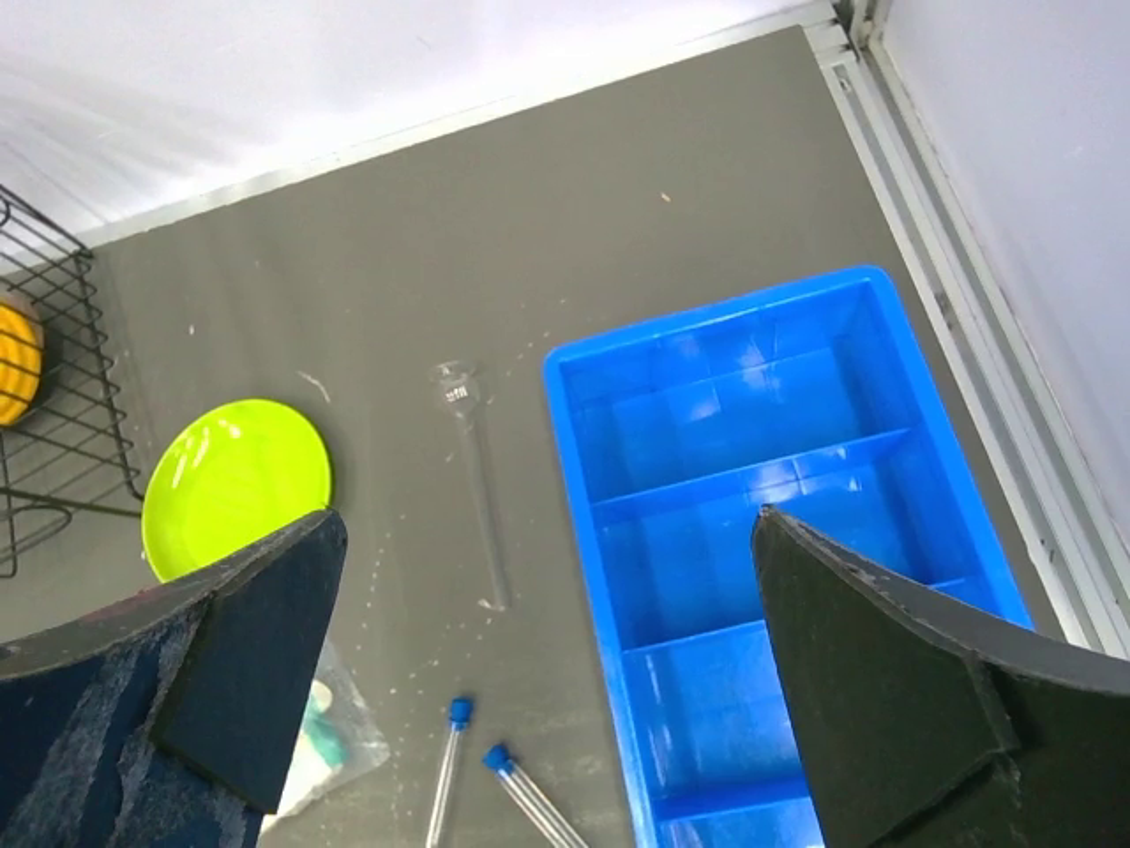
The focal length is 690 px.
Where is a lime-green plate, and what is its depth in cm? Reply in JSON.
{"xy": [244, 469], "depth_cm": 51.4}
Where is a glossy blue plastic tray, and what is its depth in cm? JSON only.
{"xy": [786, 396], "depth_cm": 45.3}
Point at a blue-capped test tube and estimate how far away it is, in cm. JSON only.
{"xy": [461, 711], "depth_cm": 43.0}
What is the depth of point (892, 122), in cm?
51.9
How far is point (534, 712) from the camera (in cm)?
42.5
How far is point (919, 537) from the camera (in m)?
0.400
